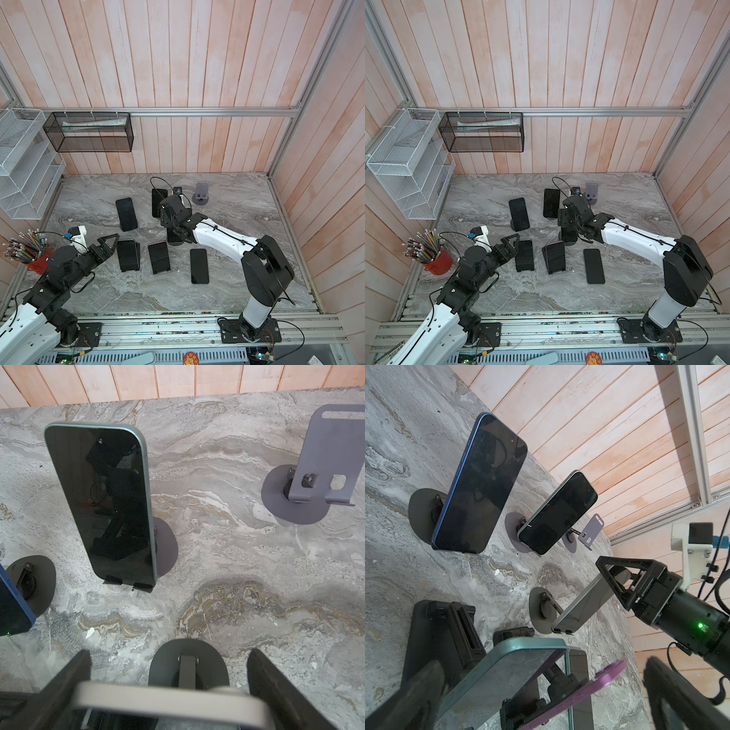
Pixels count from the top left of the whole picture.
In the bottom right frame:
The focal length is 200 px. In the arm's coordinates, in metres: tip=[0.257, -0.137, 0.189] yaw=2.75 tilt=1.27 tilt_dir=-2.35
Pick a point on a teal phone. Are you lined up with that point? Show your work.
Teal phone: pixel (510, 669)
Going straight down, the gripper lands at: (473, 676)
Error right in the image ≈ 0.022 m
Error up in the image ≈ 0.006 m
Image right, in the arm's axes = (cos(yaw), sin(yaw)) = (cos(2.75), sin(2.75)) = (-0.924, 0.382)
Image up, in the arm's axes = (-sin(yaw), cos(yaw)) = (-0.382, -0.924)
Move = error right × image right + error up × image up = 0.022 × (-0.924, 0.382) + 0.006 × (-0.382, -0.924) = (-0.023, 0.003) m
Target = tip + move = (0.257, -0.137) + (-0.023, 0.003) = (0.234, -0.134) m
Length of the move = √((-0.023)² + 0.003²) = 0.023 m
Lined up (within 0.02 m)? 0.023 ≥ 0.02, so no
